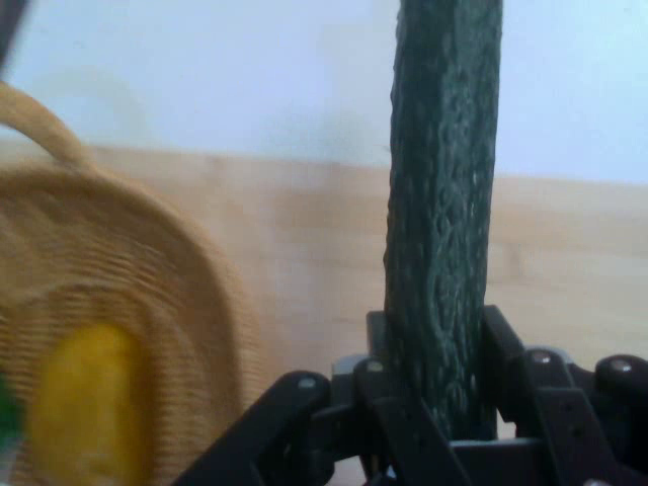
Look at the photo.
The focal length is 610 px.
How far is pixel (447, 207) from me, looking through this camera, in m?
approx. 0.153 m
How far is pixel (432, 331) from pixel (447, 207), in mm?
approx. 31 mm
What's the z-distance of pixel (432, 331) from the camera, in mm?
approx. 150 mm
